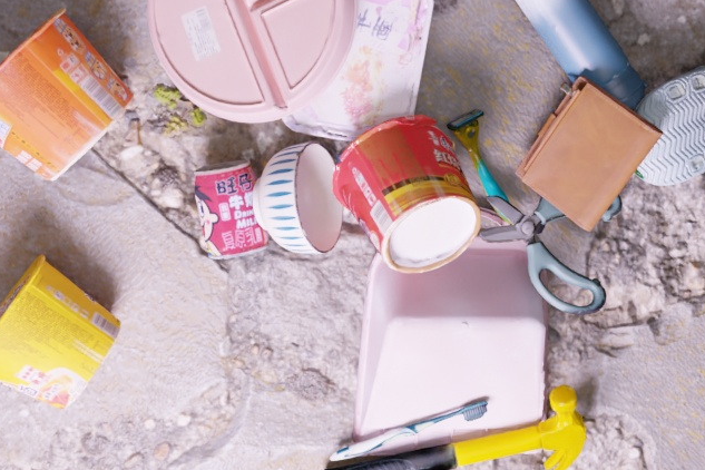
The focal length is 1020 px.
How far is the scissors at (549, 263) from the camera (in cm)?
109.9
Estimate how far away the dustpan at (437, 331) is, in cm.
115.1
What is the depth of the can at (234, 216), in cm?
107.5
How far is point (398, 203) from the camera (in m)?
0.987
